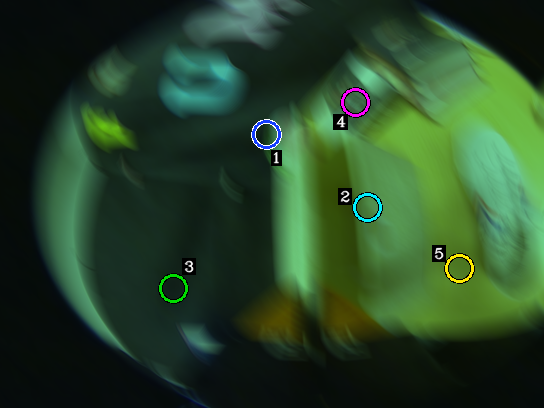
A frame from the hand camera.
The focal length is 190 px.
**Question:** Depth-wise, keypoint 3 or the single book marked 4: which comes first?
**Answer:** single book marked 4

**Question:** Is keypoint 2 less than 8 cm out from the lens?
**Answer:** No.

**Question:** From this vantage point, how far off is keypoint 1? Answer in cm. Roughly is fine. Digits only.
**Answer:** 91

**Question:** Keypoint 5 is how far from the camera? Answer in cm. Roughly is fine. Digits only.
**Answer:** 15

